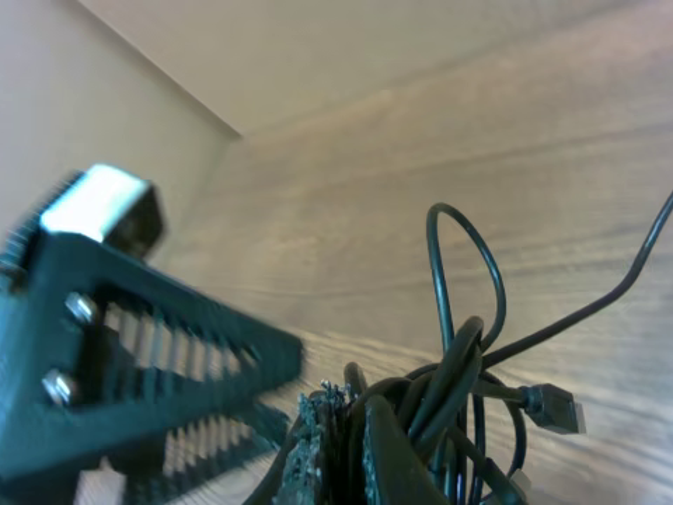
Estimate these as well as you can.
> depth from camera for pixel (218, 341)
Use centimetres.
The depth is 13.6 cm.
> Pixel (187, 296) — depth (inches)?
Close to 5.4 in.
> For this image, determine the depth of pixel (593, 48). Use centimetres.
I'd say 42.2 cm.
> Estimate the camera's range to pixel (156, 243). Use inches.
Roughly 8.9 in.
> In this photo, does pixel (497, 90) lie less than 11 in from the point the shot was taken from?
No.
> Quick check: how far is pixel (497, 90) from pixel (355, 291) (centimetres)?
Best guess: 27.1 cm.
